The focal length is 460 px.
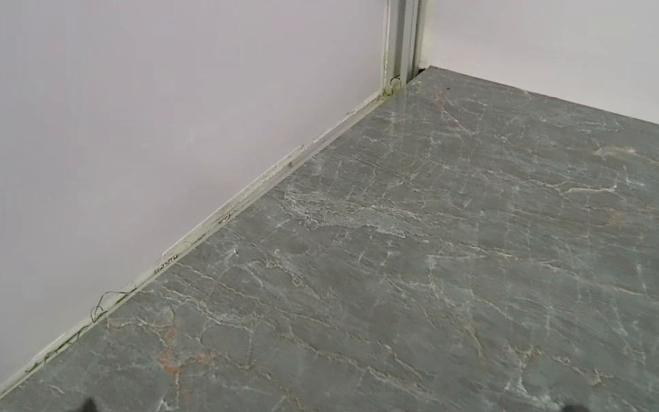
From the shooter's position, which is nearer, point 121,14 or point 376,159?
point 121,14

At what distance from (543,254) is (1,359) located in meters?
0.345

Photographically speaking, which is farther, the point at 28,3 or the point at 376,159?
the point at 376,159

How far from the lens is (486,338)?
25.8 centimetres

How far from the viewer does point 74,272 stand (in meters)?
0.302

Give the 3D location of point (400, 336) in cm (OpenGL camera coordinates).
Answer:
(3.9, -6.6, -25.9)

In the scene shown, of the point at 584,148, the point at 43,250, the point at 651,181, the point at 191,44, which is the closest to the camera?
the point at 43,250

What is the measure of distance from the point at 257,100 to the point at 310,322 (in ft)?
0.658

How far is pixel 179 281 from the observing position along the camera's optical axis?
0.289 metres

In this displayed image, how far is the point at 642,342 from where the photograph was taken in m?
0.256

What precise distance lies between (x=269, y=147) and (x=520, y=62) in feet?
0.931

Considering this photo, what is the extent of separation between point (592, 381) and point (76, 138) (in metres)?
0.311

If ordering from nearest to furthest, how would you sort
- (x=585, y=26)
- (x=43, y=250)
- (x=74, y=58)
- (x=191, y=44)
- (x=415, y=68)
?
(x=74, y=58) → (x=43, y=250) → (x=191, y=44) → (x=585, y=26) → (x=415, y=68)

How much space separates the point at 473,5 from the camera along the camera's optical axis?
0.493 m

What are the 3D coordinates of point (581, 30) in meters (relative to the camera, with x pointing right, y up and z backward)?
(0.244, 0.161, -0.447)

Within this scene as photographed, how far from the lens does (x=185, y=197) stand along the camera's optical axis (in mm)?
362

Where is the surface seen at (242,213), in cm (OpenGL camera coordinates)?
(-6.4, -0.4, -33.5)

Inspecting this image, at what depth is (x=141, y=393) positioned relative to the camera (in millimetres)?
234

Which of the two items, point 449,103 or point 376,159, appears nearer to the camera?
point 376,159

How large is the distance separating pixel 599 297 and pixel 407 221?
0.121m

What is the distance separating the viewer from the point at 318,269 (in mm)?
295

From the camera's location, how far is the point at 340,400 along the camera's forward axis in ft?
0.762

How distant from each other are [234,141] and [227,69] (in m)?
0.059
